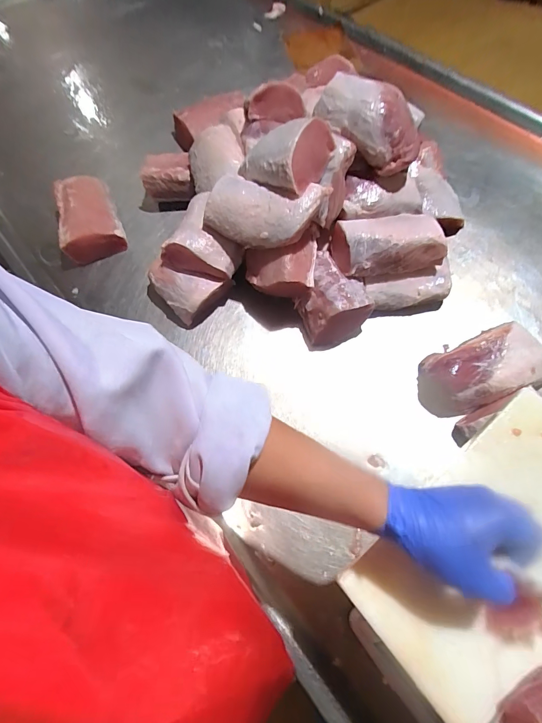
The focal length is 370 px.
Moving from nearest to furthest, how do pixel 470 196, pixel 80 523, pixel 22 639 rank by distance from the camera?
pixel 22 639 < pixel 80 523 < pixel 470 196

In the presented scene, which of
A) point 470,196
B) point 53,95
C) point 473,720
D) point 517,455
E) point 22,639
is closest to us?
point 22,639

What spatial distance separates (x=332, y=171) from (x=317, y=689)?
2.487ft

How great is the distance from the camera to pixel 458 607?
1.106 ft

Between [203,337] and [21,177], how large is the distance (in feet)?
2.693

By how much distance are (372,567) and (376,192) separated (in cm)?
60.9

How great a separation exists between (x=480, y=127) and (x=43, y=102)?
46.03 inches

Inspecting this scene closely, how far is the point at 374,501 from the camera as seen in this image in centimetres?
30.2

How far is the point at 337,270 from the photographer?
637 mm

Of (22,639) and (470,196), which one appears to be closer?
(22,639)

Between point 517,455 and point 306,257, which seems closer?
point 517,455

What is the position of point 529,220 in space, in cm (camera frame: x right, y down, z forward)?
(56.6, -30.9, 80.1)

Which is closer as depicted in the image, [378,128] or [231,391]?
[231,391]

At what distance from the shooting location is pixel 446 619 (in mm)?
333

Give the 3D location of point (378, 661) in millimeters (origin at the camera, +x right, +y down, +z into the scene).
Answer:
(127, 354, 432)

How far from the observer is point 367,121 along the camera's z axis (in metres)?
0.659

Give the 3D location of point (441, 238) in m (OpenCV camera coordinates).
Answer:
(0.301, -0.217, 0.646)

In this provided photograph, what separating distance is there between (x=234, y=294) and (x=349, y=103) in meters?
0.409

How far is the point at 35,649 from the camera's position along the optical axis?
15.5 cm

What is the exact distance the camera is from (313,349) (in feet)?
2.178

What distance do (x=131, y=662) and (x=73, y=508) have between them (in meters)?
0.087

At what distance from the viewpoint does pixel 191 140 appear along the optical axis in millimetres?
807

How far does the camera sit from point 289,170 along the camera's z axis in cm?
56.6
